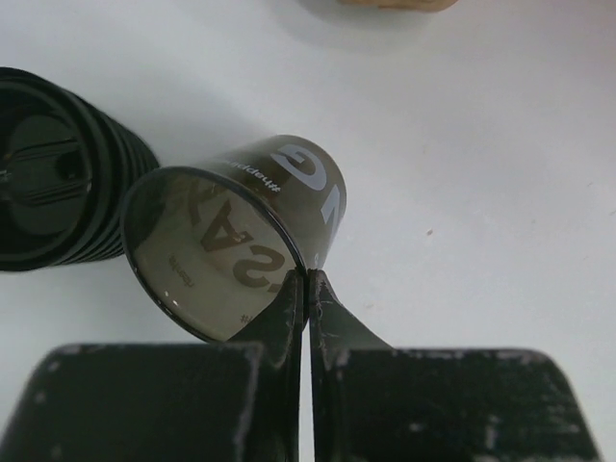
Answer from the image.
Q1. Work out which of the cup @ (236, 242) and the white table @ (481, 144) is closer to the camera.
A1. It's the cup.

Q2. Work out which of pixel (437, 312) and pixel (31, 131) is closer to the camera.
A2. It's pixel (31, 131).

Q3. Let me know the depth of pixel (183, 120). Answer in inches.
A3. Looks like 10.1 in.

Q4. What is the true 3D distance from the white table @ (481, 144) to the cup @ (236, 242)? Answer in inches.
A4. About 7.6 in.

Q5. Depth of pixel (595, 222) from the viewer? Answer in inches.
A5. Roughly 11.1 in.

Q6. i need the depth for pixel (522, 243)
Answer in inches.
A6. It's about 11.0 in away.

